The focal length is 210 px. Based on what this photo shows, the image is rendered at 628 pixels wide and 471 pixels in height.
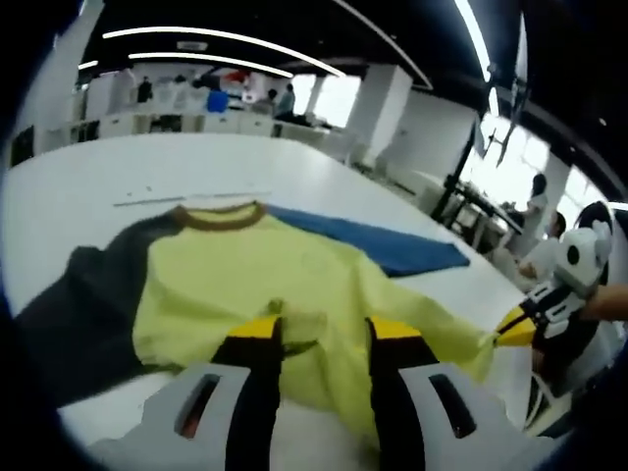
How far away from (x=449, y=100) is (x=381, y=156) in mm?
2131

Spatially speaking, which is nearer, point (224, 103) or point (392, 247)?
point (392, 247)

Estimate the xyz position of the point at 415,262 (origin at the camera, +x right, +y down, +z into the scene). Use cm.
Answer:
(15.2, 5.2, 31.4)

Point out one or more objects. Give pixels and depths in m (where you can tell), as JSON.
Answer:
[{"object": "white table", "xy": [89, 186]}, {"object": "yellow shirt", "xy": [265, 274], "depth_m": 0.197}]

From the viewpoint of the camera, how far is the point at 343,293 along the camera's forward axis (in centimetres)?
20.6

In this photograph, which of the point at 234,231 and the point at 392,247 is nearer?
the point at 234,231

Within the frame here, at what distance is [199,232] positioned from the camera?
0.704 ft

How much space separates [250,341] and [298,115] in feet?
9.113

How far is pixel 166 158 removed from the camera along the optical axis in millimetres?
378

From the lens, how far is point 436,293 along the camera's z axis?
26.3cm

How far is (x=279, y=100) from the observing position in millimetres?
4103

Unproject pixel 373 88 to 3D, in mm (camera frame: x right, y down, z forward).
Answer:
(1041, -2881, 3454)

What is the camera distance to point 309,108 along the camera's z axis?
16.644 feet

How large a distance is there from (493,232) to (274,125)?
2554 millimetres

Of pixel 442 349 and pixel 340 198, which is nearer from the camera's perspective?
pixel 442 349

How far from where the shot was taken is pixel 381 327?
0.098 metres

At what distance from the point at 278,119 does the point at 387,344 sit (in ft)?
9.232

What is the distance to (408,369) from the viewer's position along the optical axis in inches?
2.37
